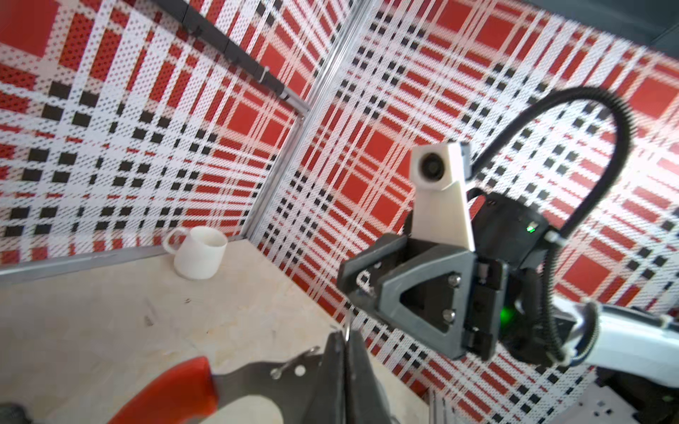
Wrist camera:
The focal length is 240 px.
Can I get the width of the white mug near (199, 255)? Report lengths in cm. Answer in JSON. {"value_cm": 14.8}
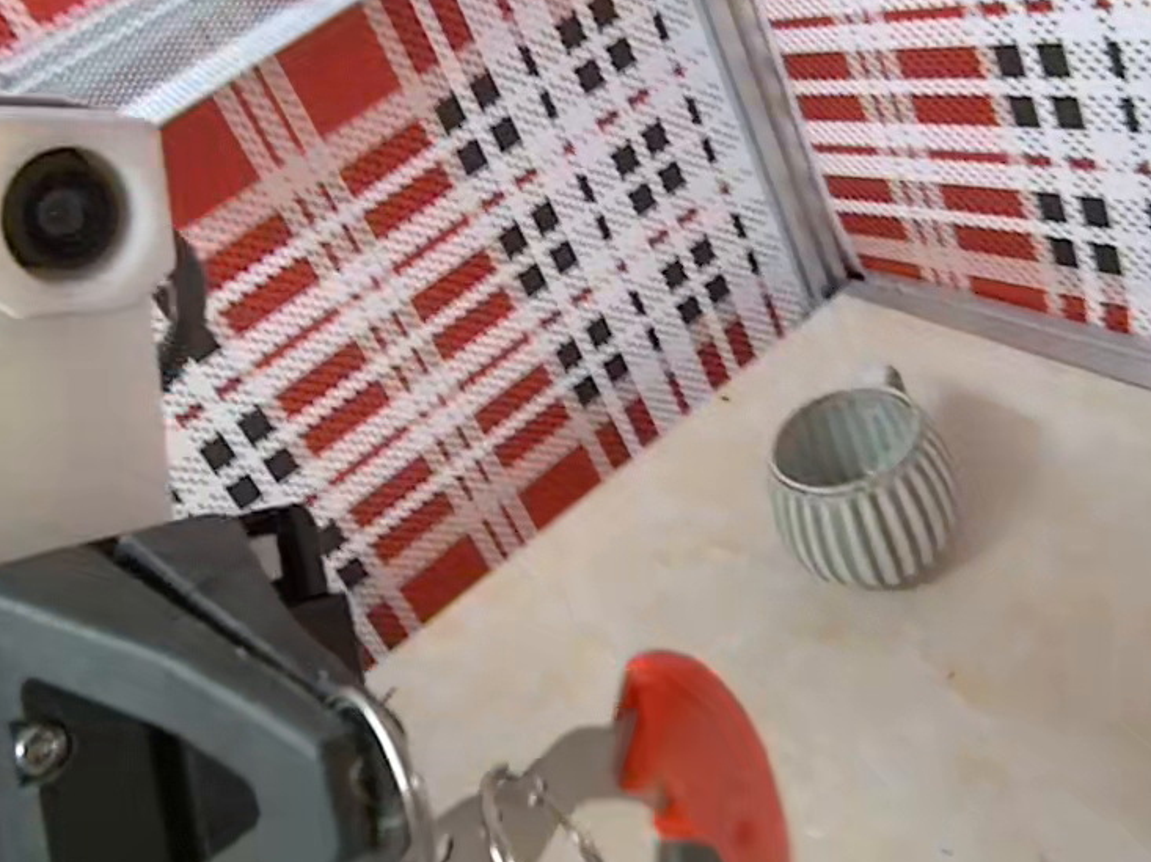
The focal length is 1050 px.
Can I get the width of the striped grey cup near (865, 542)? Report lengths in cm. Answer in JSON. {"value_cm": 9.6}
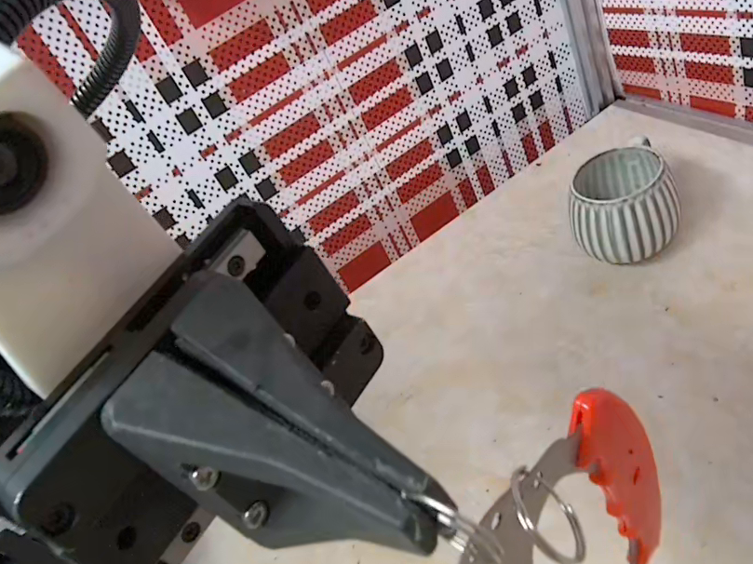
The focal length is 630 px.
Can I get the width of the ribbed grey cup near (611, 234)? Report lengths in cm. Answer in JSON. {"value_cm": 9.3}
